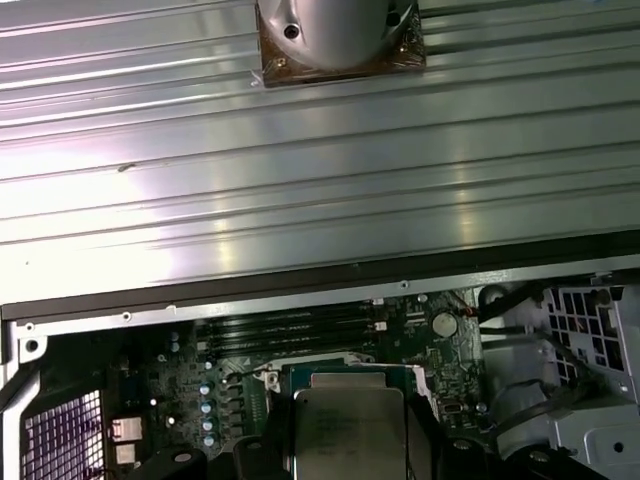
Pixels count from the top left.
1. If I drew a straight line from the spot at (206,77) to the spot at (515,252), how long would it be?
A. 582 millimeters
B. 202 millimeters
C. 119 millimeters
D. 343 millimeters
D
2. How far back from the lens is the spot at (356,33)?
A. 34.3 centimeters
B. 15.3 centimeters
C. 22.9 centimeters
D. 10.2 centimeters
A
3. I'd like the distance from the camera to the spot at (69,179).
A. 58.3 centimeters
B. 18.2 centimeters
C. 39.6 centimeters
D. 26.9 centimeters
C
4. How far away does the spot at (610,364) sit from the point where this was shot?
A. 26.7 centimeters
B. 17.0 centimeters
A
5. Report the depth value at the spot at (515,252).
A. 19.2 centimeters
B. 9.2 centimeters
A
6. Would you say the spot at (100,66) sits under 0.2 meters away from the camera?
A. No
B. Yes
A
